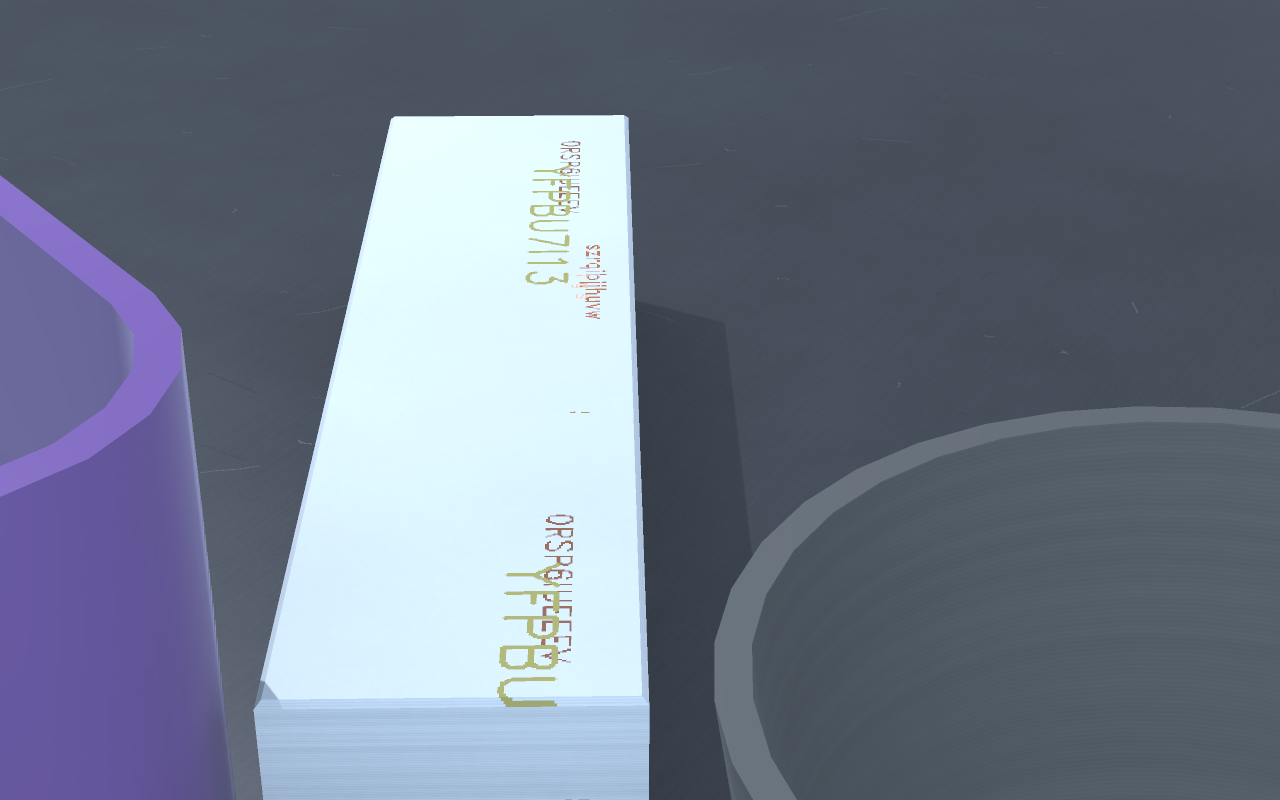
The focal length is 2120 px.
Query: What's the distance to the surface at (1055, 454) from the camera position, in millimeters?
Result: 201
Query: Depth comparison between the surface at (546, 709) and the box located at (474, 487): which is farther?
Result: box located at (474, 487)
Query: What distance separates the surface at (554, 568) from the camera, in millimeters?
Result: 264
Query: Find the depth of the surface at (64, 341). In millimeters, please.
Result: 256
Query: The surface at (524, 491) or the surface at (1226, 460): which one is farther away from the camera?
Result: surface at (524, 491)
